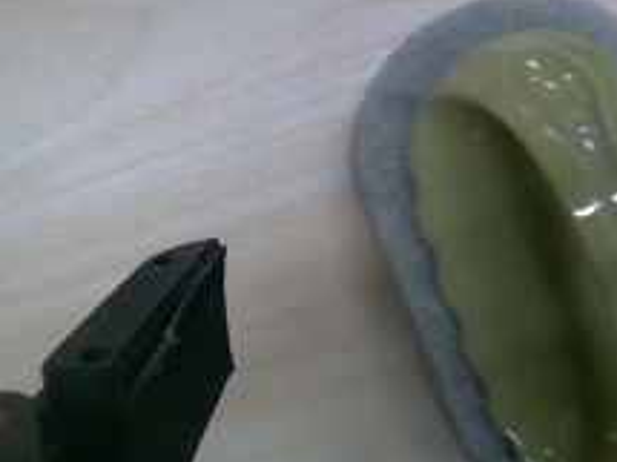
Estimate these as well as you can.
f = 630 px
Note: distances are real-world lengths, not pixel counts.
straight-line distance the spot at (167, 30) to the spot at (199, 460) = 11.5 centimetres
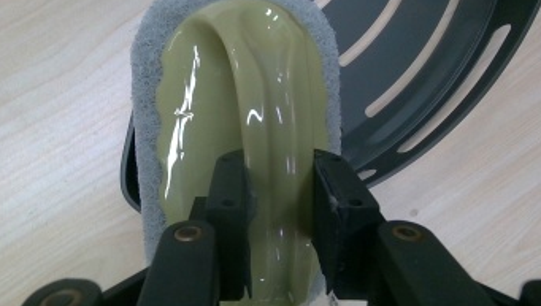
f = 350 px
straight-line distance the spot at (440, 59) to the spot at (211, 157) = 22.0 centimetres
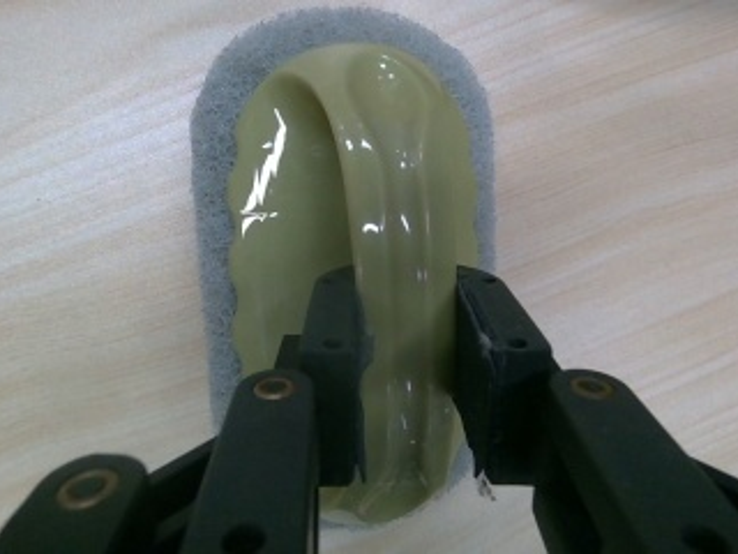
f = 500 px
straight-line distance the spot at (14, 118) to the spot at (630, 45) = 18.5 centimetres
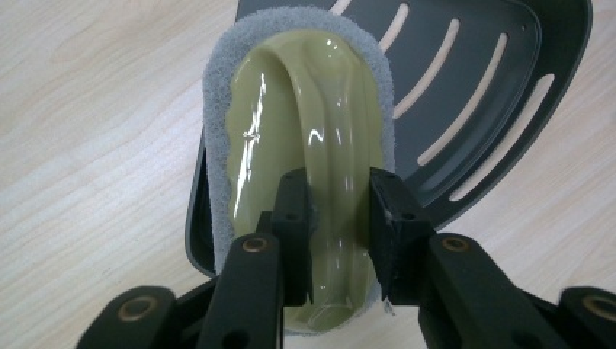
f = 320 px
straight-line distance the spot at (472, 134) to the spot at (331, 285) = 19.4 centimetres
